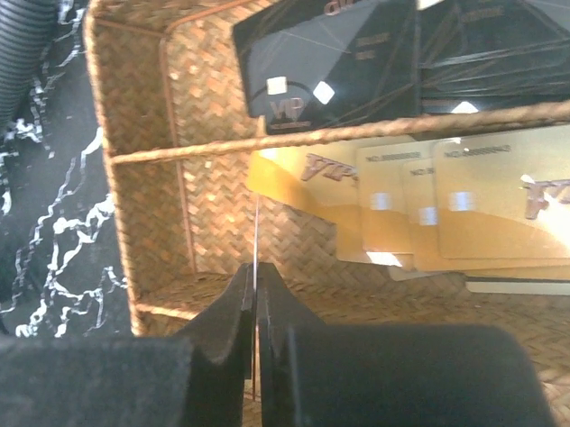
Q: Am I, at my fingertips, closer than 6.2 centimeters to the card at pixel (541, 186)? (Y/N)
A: N
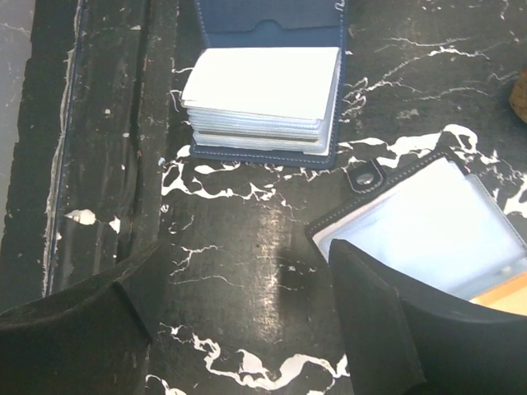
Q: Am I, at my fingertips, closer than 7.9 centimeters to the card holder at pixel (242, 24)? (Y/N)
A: N
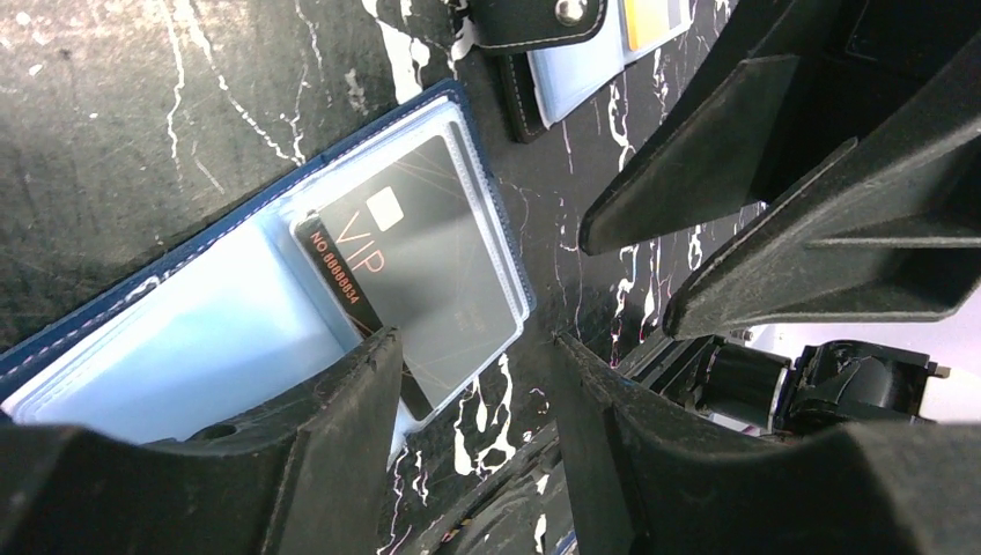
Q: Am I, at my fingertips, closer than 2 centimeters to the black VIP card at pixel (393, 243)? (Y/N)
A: N
